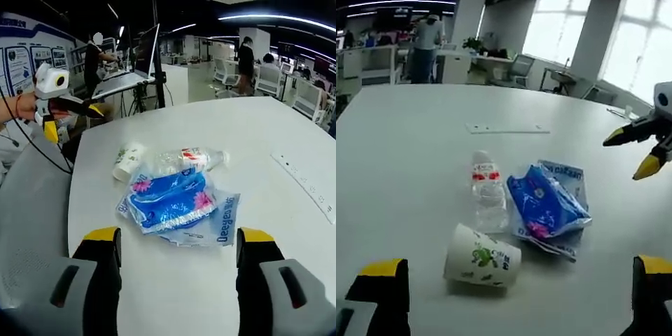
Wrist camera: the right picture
Check: the paper cup at <481, 258> nearer than 0.1 meters to camera? Write 1 for yes and 0 for no.

0

distance from camera to the white counter at <401, 165>? Reply in plain English.

Around 0.394 meters.

How far is the spot at <493, 79> to the white counter at <401, 165>? Reply in plain English.

Estimated: 3.389 meters.

Given the blue plastic package at <547, 206> and the long flat white strip at <507, 127>, return the one closer to the camera. Reply in plain English.

The blue plastic package, it seems.

